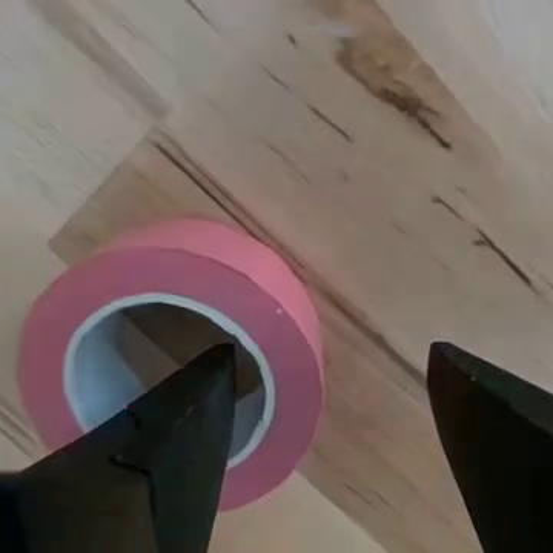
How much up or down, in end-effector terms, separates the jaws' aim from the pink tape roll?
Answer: 2.4 centimetres up
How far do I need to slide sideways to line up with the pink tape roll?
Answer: 3.0 centimetres to the left
